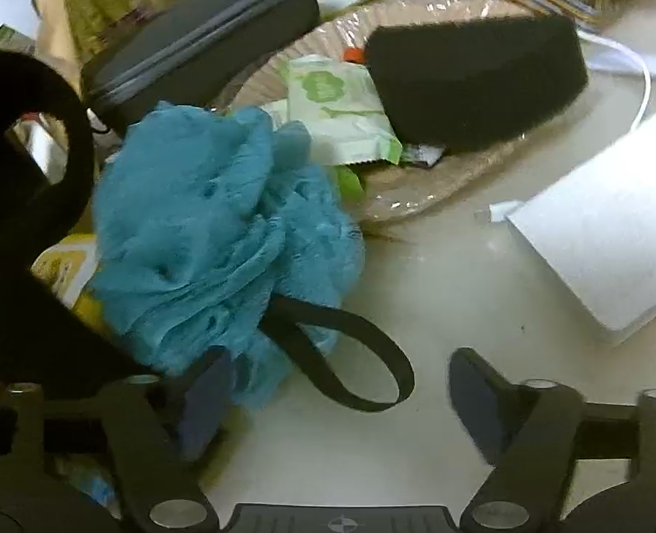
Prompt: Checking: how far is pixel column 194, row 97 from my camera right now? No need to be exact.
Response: About 39 cm.

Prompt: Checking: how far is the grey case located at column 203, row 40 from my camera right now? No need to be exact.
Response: About 38 cm.

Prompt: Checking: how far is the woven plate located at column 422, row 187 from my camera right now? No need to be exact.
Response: About 28 cm.

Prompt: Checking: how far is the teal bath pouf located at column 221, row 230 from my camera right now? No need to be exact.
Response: About 19 cm.

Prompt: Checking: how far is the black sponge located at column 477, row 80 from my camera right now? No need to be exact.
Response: About 26 cm.

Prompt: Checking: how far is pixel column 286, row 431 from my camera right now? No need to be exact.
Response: About 23 cm.

